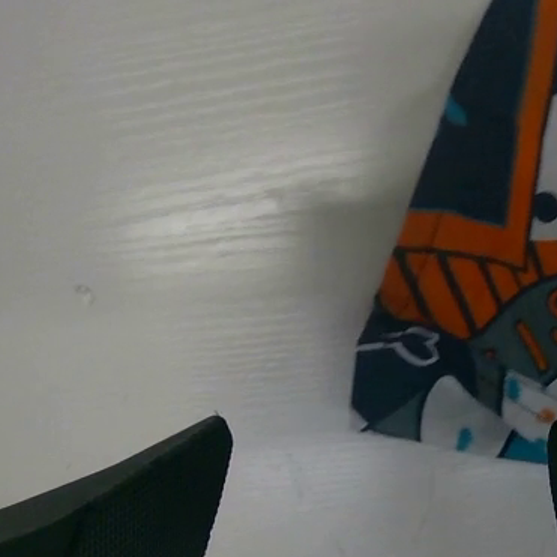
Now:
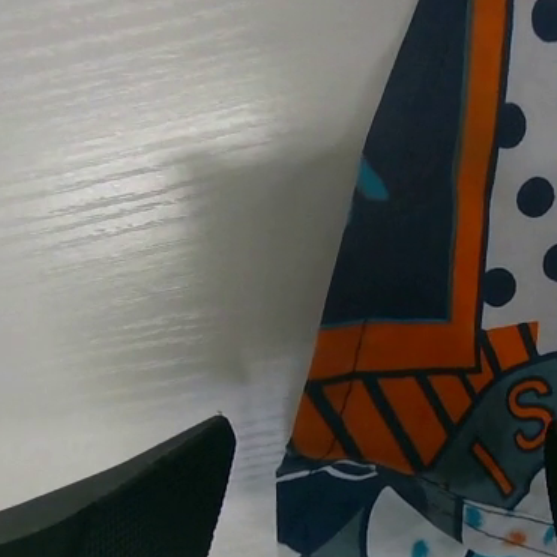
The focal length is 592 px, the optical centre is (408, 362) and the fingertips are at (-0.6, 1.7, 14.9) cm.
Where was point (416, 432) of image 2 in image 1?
[474, 302]
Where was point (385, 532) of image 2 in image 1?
[438, 414]
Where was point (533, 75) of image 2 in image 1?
out of view
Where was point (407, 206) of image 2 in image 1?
[480, 132]
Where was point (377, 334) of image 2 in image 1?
[450, 222]
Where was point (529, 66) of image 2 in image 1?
out of view
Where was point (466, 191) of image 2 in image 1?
[526, 126]
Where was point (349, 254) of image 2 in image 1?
[434, 160]
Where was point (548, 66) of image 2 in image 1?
out of view
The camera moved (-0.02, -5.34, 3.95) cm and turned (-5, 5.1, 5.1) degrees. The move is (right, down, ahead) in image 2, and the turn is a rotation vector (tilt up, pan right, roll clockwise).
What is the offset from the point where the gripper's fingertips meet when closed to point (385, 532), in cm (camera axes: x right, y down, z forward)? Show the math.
Same point in image 1: (438, 414)
Lens distortion: small
With the camera's turn undone = (438, 414) rotated by (5, -5.1, -5.1) degrees = (387, 362)
Shift in y = 362 - 532 = -170 px
Pixels from centre = 362 - 362 = 0 px
Depth = (focal length · move down - pixels from centre · move ahead) / shift = (592 · (-5.34) - 0 · 3.95) / (-170) = (-3161.28 - 0) / (-170) = -3161.28 / (-170) = 18.6 cm
Right of the camera = (x - centre x) · depth / focal length = (385 - 408) · 18.6 / 592 = -0.7 cm
Down from the camera = (y - centre y) · depth / focal length = (532 - 362) · 18.6 / 592 = 5.3 cm
Offset = (right, down, depth) - fingertips = (-0.7, 5.3, 18.6) - (-0.6, 1.7, 14.9) = (-0.1, 3.6, 3.7) cm
Would the fingertips close on that exact spot? no
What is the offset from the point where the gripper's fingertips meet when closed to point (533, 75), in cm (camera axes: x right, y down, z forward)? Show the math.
Same point in image 1: out of view, so can't triangulate
Depth by eye ≈ 13.5 cm
Right of the camera = (x - centre x) · depth / focal length = (533 - 408) · 13.5 / 592 = 2.9 cm
Down from the camera = (y - centre y) · depth / focal length = (75 - 362) · 13.5 / 592 = -6.5 cm
Offset = (right, down, depth) - fingertips = (2.9, -6.5, 13.5) - (-0.6, 1.7, 14.9) = (3.5, -8.2, -1.4) cm
Would the fingertips close on that exact spot? no
